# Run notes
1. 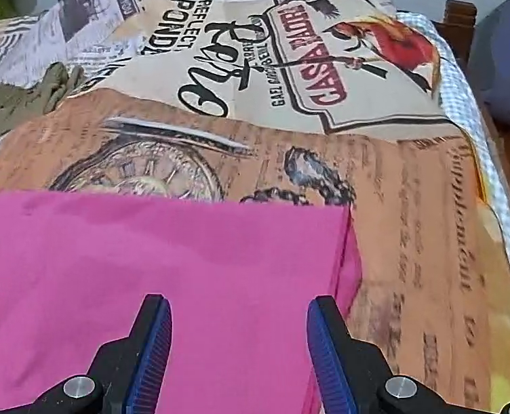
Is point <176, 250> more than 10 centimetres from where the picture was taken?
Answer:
Yes
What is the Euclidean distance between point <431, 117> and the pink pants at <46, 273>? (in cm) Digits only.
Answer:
35.4
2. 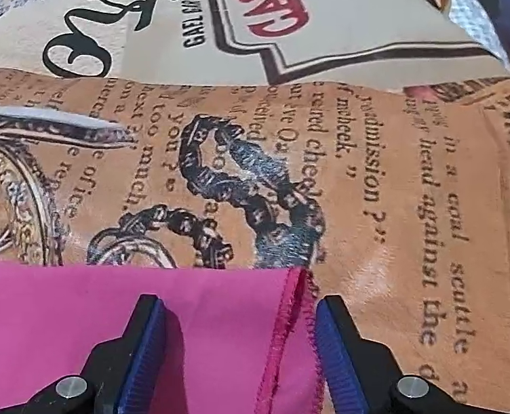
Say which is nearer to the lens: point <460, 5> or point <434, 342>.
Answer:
point <434, 342>
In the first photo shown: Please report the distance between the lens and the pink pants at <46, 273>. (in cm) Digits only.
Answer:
22.2
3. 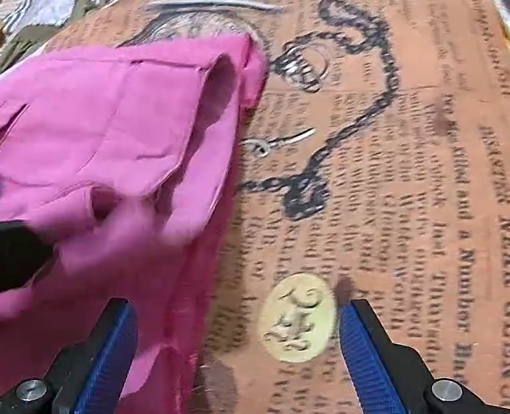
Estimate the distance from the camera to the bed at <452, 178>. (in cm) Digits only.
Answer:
19.9
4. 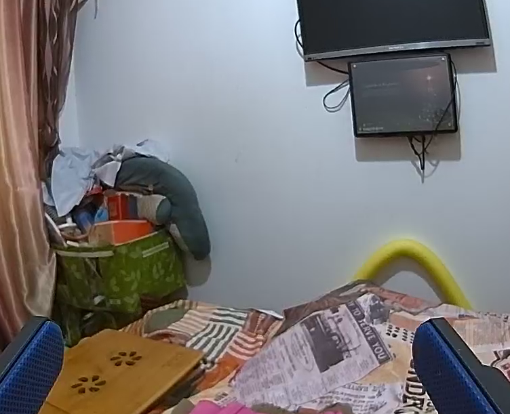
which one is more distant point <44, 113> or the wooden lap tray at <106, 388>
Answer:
point <44, 113>
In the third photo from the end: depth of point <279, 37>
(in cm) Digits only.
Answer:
22.3
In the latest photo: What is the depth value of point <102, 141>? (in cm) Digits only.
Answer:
216.1
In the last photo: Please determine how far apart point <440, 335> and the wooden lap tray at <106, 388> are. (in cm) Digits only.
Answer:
87.3
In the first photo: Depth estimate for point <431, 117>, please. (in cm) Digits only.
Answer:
37.5
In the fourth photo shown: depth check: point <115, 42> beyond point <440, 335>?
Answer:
Yes
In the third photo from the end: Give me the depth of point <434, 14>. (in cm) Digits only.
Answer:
21.9
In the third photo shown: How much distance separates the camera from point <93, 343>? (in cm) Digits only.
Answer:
8.9
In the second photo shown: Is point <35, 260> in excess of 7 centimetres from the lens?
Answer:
Yes
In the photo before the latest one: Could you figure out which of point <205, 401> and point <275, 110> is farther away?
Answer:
point <275, 110>
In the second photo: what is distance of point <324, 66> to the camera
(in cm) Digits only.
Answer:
19.8
